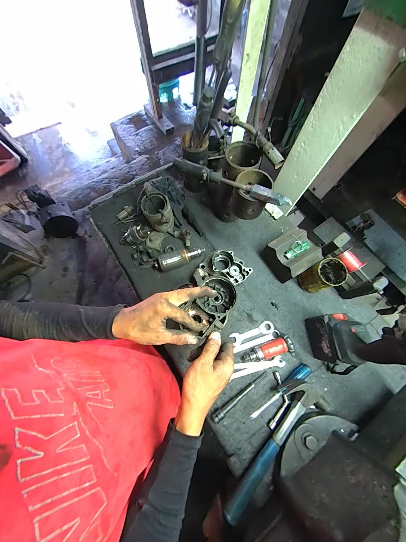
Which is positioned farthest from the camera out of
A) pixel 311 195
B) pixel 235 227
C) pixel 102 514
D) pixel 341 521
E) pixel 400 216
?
pixel 400 216

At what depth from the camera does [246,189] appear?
1.313 feet

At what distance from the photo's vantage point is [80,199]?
205.9cm

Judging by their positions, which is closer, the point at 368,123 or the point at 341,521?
the point at 341,521

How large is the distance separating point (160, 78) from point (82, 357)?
8.805 feet

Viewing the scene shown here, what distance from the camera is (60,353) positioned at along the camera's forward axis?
0.270 m

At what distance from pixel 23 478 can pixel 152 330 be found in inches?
6.86

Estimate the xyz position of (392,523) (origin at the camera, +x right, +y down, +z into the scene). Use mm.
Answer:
(257, 341, 249)

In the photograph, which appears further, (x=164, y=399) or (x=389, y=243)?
(x=389, y=243)

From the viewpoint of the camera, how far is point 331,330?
0.447 metres

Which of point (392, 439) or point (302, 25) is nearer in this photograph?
point (392, 439)

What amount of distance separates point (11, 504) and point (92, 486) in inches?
2.81

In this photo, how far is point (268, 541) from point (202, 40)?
41.34 inches

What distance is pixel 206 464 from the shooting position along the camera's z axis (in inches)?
44.98

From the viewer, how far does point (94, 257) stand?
150.6cm

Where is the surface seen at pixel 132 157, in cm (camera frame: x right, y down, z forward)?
(-87.2, -139.6, 226.3)

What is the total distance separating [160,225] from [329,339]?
566 mm

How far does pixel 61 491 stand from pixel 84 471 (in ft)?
0.089

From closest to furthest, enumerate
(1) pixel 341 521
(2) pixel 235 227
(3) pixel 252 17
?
(1) pixel 341 521 → (3) pixel 252 17 → (2) pixel 235 227

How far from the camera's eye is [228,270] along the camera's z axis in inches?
21.43

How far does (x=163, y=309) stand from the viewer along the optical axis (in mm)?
290

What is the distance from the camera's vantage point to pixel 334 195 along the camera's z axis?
5.611 ft

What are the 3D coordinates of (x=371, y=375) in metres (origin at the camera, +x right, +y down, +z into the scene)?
(0.472, 0.293, 0.516)
